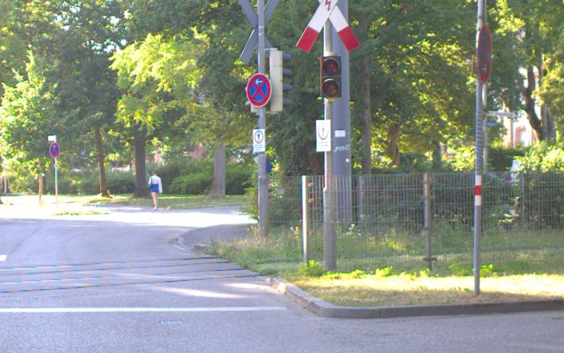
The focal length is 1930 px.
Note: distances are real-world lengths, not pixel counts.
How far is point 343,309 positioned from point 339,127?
2215 centimetres

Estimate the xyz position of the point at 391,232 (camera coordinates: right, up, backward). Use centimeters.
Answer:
(205, -105, -3617)

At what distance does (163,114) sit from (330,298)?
58038 millimetres

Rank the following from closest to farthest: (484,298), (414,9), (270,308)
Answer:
1. (484,298)
2. (270,308)
3. (414,9)

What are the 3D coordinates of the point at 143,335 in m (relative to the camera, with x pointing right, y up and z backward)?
(-1.28, -1.46, -17.72)

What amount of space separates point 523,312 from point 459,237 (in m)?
12.8

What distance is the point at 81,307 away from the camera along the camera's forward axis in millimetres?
21237

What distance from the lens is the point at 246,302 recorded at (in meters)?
21.9

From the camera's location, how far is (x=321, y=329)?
1829 cm

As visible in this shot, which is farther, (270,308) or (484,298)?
(270,308)

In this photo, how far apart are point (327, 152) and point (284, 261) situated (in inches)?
521

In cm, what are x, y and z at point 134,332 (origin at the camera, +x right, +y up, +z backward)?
(-138, -145, -1803)

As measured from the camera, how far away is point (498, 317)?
61.6ft

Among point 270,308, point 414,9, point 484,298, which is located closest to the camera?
point 484,298

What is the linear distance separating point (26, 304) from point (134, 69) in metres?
58.0

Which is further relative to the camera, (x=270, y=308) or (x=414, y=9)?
(x=414, y=9)

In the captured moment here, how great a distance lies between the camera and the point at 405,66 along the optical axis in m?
44.3

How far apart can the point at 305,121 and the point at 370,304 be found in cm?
2199

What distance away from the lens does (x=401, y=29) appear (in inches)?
1586

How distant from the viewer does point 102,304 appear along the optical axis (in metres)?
21.6

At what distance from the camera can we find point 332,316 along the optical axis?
1938 cm

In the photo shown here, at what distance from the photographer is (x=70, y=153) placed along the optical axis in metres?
74.0
